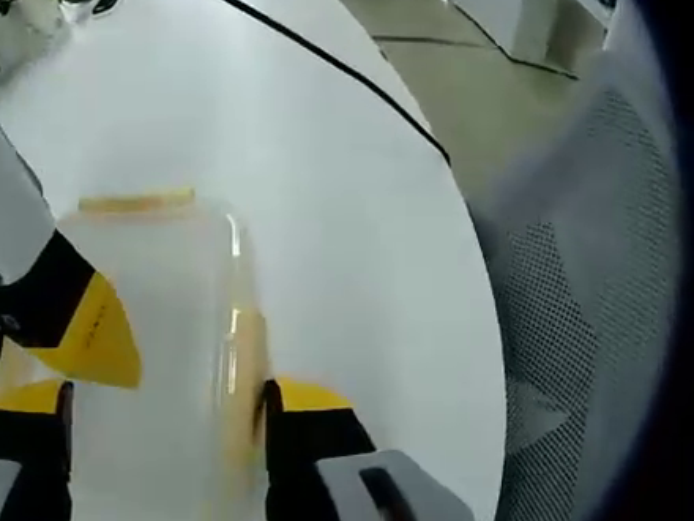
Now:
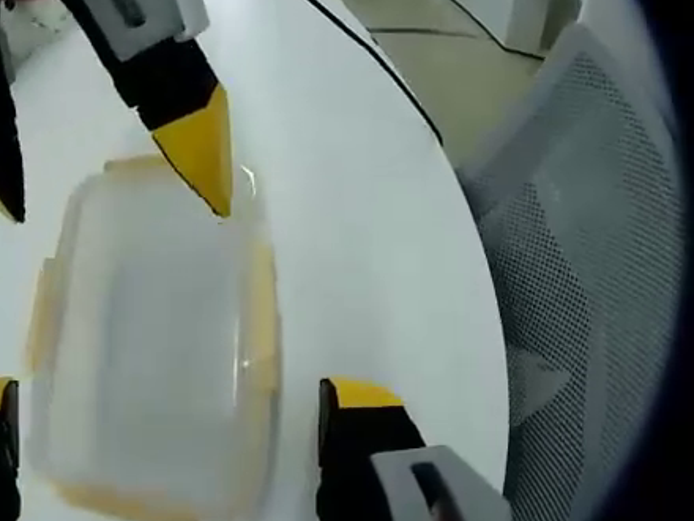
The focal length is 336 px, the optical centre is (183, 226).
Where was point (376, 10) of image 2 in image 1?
[382, 17]
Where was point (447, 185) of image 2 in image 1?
[453, 217]
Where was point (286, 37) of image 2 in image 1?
[285, 48]
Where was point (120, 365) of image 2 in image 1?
[94, 403]
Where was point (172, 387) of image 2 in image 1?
[146, 430]
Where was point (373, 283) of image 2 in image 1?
[366, 329]
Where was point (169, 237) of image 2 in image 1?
[148, 270]
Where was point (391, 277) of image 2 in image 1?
[387, 322]
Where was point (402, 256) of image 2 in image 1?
[401, 299]
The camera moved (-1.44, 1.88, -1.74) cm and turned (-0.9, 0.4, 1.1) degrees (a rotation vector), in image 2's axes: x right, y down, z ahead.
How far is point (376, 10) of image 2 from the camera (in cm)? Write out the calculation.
In image 1: (382, 17)
Lens distortion: too large to triangulate
Depth ≈ 149.0 cm
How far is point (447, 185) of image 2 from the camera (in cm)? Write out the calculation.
In image 1: (453, 217)
Lens distortion: too large to triangulate
Depth ≈ 19.5 cm
